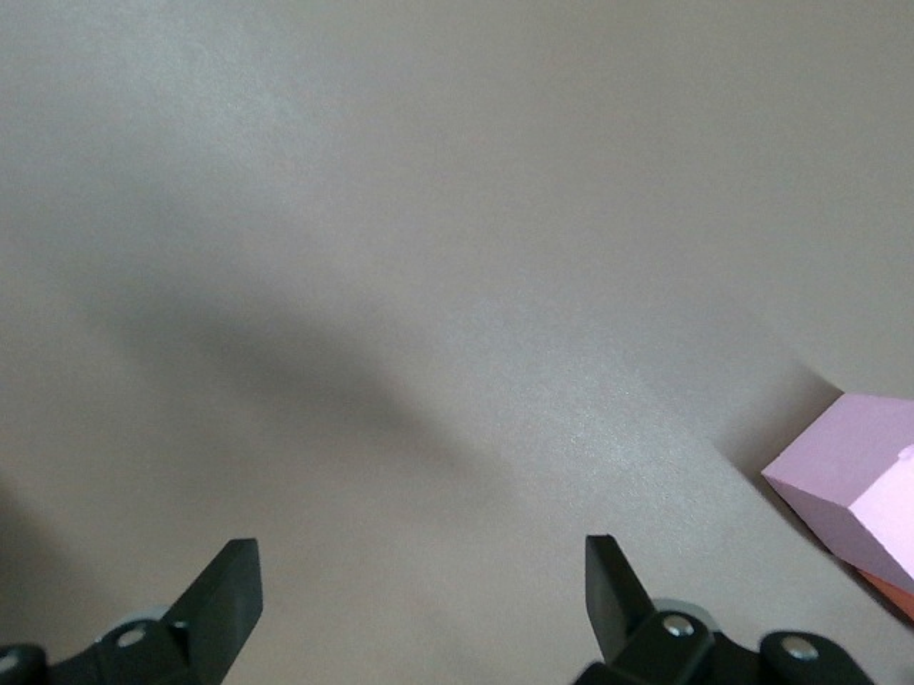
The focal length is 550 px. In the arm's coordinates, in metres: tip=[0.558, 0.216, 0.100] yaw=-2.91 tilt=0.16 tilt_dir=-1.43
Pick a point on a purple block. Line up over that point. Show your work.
Purple block: at (846, 474)
Going straight down, the gripper lands at: (433, 475)
Gap right in the image ≈ 0.175 m
Gap up in the image ≈ 0.005 m
Image right, in the arm's axes = (cos(yaw), sin(yaw)) = (cos(-2.91), sin(-2.91)) = (-0.973, -0.230)
Image up, in the arm's axes = (-sin(yaw), cos(yaw)) = (0.230, -0.973)
Move = gap right × image right + gap up × image up = 0.175 × (-0.973, -0.230) + 0.005 × (0.230, -0.973) = (-0.169, -0.045) m
New position = tip + move = (0.558, 0.216) + (-0.169, -0.045) = (0.389, 0.171) m
Distance to move = √((-0.169)² + (-0.045)²) = 0.175 m
Lined up already (within 0.02 m)? 0.175 ≥ 0.02, so no
